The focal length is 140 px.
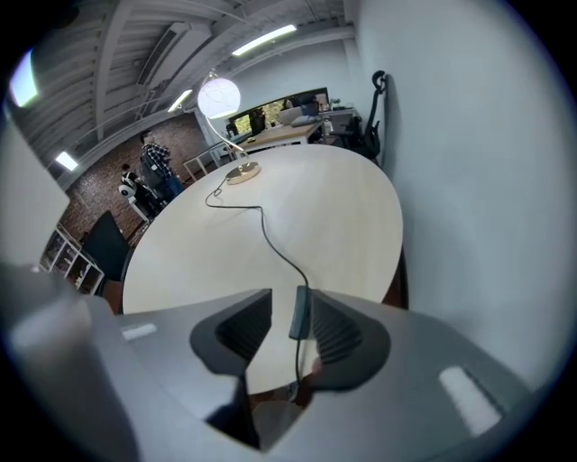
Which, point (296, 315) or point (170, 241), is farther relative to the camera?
point (170, 241)

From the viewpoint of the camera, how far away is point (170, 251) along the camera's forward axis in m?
0.31

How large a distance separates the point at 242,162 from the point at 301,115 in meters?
1.30

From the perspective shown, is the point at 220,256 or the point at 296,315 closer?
the point at 296,315

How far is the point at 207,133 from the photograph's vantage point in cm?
408.9

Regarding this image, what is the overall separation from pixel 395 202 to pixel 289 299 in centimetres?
26.2

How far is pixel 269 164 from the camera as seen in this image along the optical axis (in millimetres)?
550

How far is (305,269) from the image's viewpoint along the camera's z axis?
190mm

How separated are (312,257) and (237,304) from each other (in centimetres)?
14.7

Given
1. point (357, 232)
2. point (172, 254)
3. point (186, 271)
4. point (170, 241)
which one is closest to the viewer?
point (357, 232)

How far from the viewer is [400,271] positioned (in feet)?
2.43

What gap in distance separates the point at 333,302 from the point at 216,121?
5.88m

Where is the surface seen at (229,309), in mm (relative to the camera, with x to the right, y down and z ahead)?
(-33, 44, 62)

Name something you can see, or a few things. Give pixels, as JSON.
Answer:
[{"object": "black cord", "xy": [262, 225]}]

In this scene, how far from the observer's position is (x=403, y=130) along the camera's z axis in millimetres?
676

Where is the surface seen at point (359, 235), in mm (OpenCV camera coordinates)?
(109, 14, 205)

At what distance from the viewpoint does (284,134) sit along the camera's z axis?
975 millimetres

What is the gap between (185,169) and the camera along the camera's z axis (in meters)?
3.94
